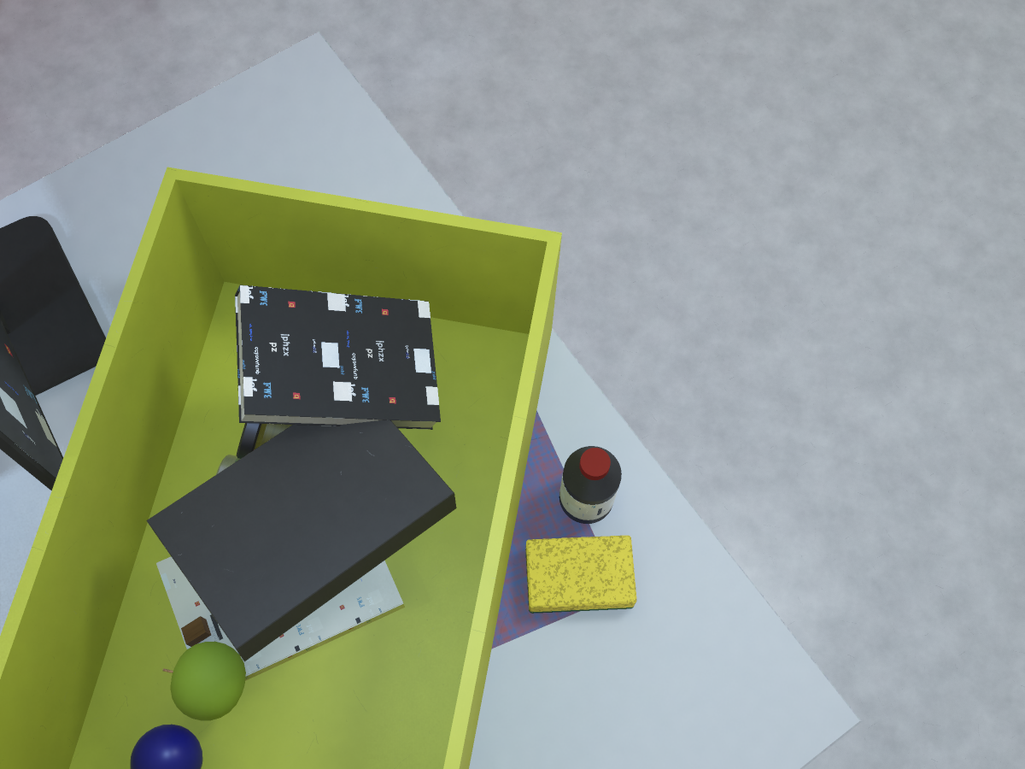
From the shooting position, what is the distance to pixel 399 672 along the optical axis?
3.783ft

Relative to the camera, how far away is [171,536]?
1022 millimetres

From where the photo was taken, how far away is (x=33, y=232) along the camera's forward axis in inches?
52.60

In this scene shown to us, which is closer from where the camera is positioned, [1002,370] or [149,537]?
[149,537]

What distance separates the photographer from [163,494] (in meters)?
1.222

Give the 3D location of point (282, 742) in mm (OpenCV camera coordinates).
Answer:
(-229, 357, 1125)

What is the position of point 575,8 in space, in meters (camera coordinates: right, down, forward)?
(0.131, -0.785, 2.360)

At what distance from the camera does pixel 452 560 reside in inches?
47.19

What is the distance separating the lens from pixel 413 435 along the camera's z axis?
1.252 meters

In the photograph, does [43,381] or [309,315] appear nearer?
[309,315]

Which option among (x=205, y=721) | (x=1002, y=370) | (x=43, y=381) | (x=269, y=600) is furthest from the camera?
(x=1002, y=370)

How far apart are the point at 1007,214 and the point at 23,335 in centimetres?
178.0

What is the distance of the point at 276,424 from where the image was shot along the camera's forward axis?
1.085 m

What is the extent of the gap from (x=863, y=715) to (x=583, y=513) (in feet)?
2.940

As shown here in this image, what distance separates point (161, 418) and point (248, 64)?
130.3 cm

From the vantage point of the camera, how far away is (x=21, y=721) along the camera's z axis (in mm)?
989

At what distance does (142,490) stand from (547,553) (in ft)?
1.405
